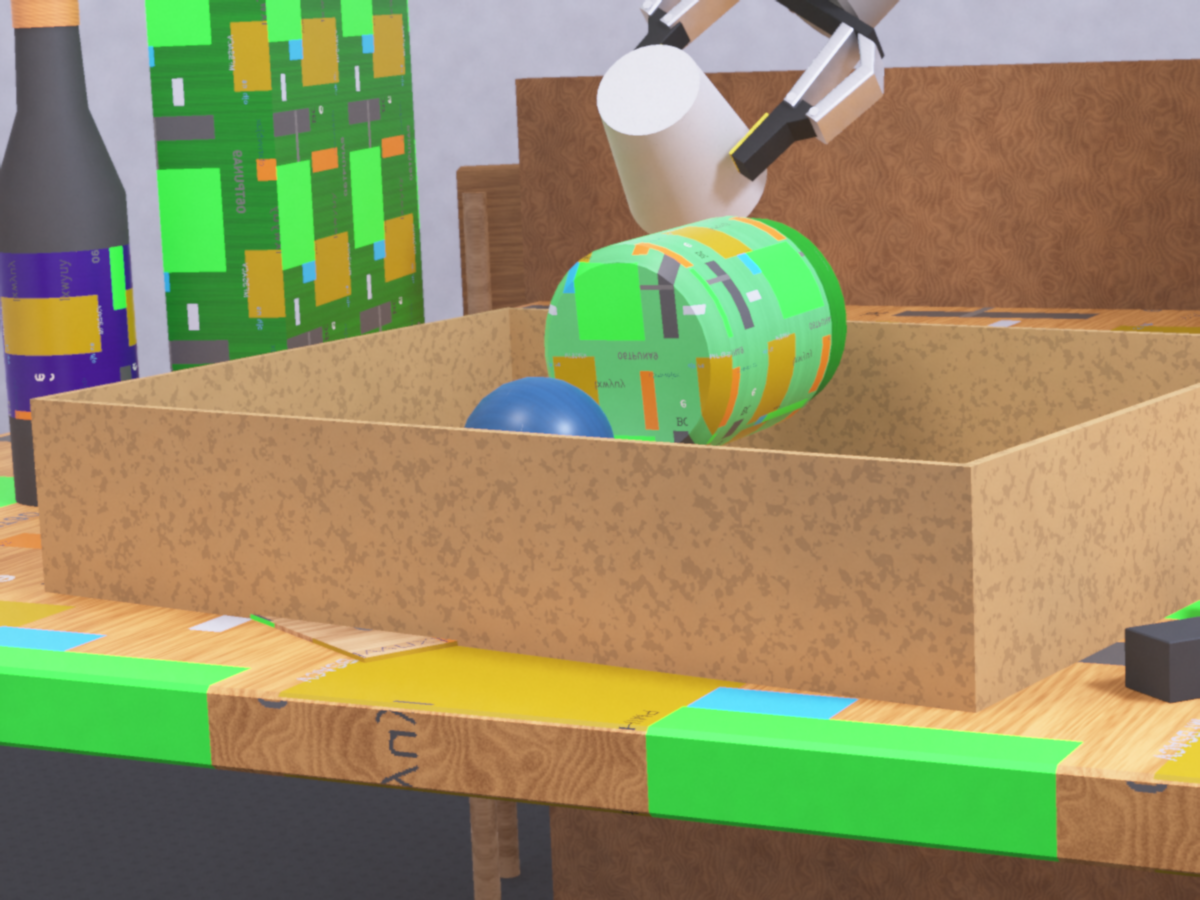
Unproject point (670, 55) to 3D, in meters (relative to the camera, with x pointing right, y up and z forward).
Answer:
(0.033, 0.186, 1.278)

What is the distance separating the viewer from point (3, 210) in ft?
3.970

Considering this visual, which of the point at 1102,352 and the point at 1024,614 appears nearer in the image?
the point at 1024,614

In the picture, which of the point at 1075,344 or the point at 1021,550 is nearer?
the point at 1021,550

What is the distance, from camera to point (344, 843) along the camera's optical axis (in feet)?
11.208

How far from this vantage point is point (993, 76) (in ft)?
5.897

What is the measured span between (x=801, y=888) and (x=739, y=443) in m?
0.829

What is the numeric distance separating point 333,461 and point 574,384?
0.468ft

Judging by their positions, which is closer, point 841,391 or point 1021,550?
point 1021,550

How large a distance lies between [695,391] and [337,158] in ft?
1.140

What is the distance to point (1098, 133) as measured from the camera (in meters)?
1.772

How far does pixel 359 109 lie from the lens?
134.1 cm

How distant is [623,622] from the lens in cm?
88.5

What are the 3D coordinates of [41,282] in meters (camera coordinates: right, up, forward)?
(-0.248, 0.074, 1.207)

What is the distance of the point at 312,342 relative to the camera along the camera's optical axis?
1.276 m

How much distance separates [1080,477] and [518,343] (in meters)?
0.450

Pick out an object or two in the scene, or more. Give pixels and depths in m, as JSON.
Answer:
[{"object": "bottle", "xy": [59, 235], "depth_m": 1.204}]

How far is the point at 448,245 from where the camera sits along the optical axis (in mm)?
4399
